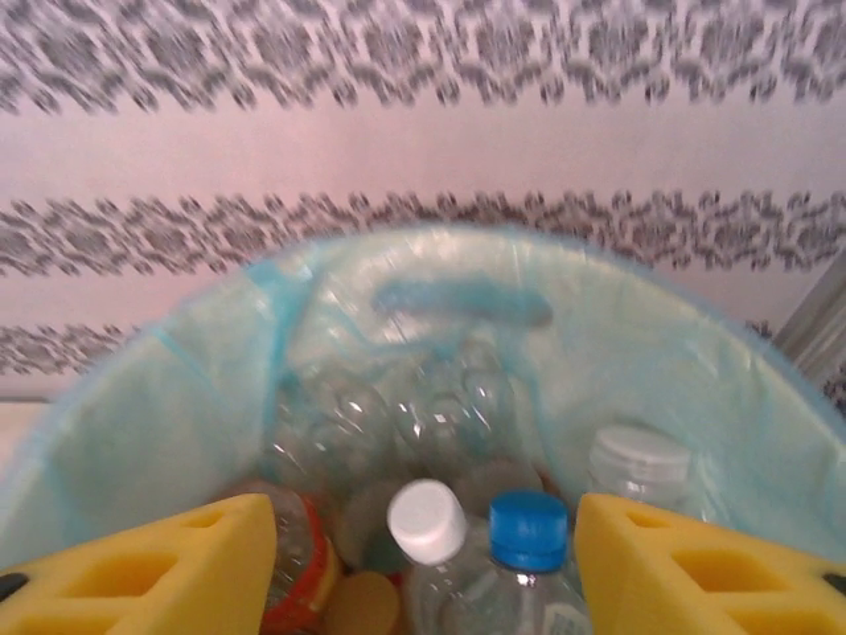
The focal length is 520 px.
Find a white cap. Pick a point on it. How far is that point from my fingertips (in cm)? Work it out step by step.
Where the fingertips would meet: pixel (426, 519), depth ~ 9.3 cm
White cap: pixel (427, 523), depth ~ 22.1 cm
Forward = object depth - fingertip depth = 22.1 - 9.3 = 12.8 cm
Right of the fingertips ~ 0.1 cm
Down from the fingertips ~ 5.0 cm
Straight-line distance = sqrt(forward**2 + right**2 + down**2) = sqrt(12.8**2 + 0.1**2 + 5.0**2) = 13.7 cm
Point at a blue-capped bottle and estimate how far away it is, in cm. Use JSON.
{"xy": [524, 595], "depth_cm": 20.5}
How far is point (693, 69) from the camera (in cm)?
28.6
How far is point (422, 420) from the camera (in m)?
0.28
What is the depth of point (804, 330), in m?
0.43
